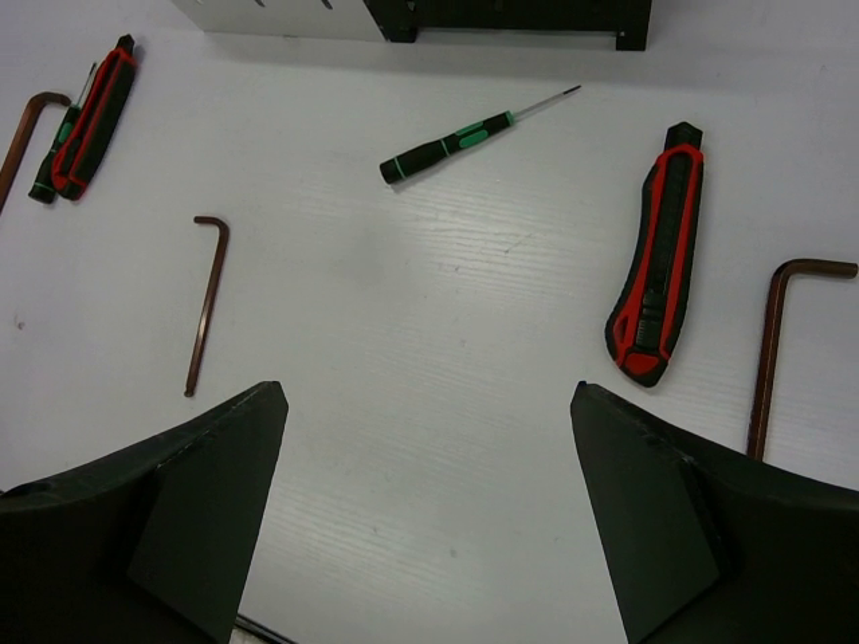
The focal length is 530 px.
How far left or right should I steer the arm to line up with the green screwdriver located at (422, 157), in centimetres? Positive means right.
-0.4
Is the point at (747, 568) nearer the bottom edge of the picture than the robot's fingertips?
yes
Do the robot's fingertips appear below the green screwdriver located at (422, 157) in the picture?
yes
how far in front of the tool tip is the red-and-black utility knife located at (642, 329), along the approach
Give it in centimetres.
11.0
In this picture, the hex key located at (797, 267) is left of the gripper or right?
right
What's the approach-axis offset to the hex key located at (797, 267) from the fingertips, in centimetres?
13.2
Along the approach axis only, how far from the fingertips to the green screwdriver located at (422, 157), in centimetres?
24.4
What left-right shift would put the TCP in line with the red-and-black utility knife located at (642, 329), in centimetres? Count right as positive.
+12.2
